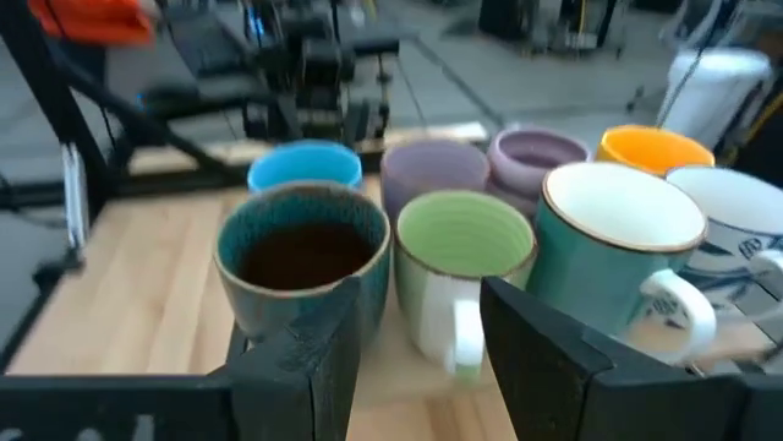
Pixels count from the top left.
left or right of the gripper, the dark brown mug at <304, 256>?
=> The answer is left.
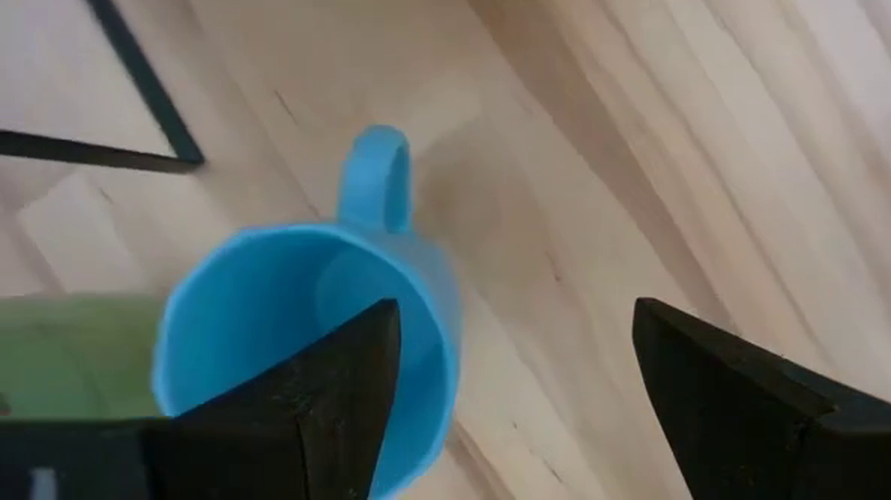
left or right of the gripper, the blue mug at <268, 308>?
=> The answer is left.
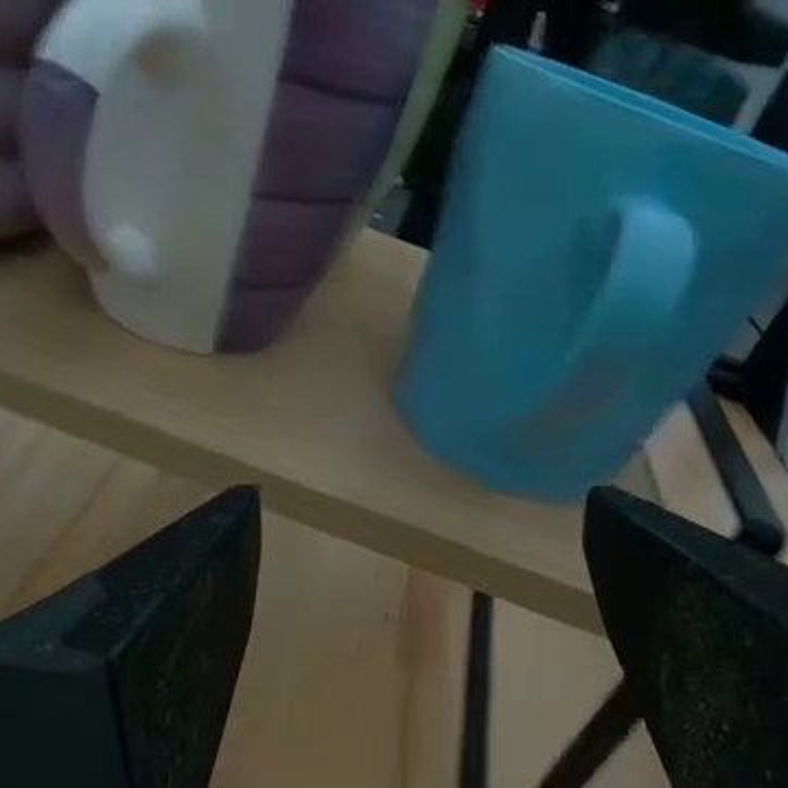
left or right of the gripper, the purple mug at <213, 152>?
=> The answer is left.
